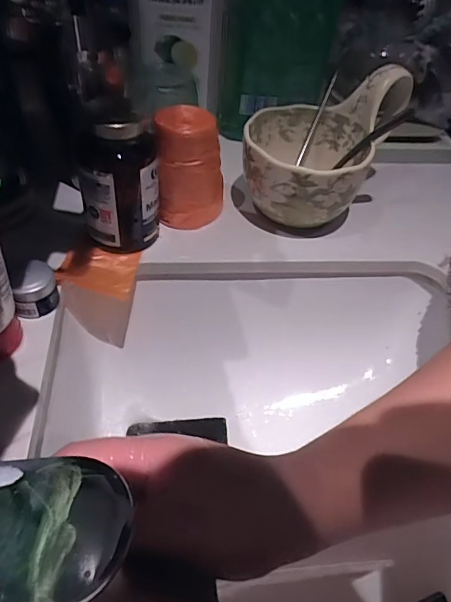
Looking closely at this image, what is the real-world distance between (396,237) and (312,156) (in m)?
0.115

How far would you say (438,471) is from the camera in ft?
0.836

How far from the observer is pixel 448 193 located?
0.517 meters

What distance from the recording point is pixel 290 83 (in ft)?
1.620

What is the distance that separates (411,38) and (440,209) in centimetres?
18.1

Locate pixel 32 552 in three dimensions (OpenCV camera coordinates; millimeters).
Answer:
(-56, 73, 134)

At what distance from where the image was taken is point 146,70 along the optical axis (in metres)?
0.425

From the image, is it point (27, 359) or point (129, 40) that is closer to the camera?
point (27, 359)

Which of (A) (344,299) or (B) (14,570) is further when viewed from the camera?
(A) (344,299)

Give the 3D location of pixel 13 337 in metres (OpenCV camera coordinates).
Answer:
(-0.150, 0.026, 0.326)

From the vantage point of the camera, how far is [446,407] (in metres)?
0.263

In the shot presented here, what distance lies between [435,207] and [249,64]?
24.3 centimetres

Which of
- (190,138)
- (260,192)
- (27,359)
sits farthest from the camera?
(260,192)

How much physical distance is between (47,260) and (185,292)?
0.397 feet

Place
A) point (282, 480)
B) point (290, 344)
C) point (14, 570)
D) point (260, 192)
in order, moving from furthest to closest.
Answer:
1. point (290, 344)
2. point (260, 192)
3. point (282, 480)
4. point (14, 570)

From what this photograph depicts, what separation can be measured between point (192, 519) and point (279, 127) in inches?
14.05

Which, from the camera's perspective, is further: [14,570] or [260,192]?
[260,192]

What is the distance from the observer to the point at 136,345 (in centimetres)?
43.2

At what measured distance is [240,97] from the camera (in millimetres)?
494

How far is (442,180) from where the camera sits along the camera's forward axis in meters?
0.533

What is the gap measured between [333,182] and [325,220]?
0.170ft

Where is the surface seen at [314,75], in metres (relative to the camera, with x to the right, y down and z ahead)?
(0.094, -0.239, 0.490)

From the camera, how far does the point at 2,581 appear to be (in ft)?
0.423
